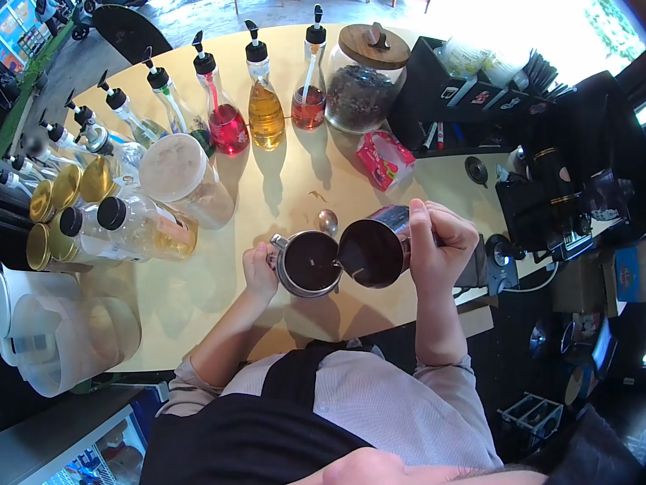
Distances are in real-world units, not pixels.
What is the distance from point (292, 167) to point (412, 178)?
262 mm

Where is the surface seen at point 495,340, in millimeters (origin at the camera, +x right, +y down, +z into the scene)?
(1336, 720, 1567)

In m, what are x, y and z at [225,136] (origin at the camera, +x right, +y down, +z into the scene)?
(-0.183, -0.205, 0.444)

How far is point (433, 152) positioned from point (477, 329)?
1.143 meters

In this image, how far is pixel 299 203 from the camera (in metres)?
0.498

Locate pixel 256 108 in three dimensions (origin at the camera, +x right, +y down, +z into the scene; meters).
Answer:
(-0.108, -0.230, 0.391)

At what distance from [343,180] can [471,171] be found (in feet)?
1.124

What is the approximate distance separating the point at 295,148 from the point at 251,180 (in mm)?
113

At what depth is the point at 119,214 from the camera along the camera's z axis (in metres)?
0.238

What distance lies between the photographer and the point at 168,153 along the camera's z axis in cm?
26.9

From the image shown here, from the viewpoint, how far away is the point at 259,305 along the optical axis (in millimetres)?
390

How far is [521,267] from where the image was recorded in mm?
547

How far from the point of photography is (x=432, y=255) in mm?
206

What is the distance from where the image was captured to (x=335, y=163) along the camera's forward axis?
0.520m

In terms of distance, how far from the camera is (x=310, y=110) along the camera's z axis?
46.1cm

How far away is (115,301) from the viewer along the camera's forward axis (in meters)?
0.395

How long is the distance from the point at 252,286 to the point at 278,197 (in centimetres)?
19.3

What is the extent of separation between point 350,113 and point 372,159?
10.5 cm
